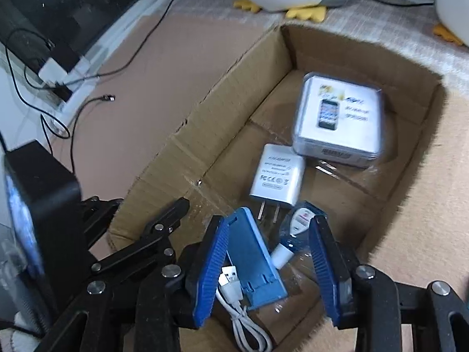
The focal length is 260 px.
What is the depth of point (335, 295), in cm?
6.8
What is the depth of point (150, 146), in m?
0.295
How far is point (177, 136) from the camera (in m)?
0.206
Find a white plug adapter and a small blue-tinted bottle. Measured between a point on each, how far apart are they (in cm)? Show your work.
White plug adapter: at (276, 175), depth ≈ 20.3 cm
Small blue-tinted bottle: at (299, 221), depth ≈ 18.7 cm
Gap in the image plane ≈ 3.7 cm
Depth gap = 20.3 - 18.7 = 1.6 cm
Total distance = √(gap in the image plane² + depth gap²) = √(3.7² + 1.6²) = 4.0 cm
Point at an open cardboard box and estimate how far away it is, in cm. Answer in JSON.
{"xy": [199, 134], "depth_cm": 22.4}
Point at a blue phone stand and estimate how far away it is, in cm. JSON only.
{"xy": [253, 259], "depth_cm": 18.4}
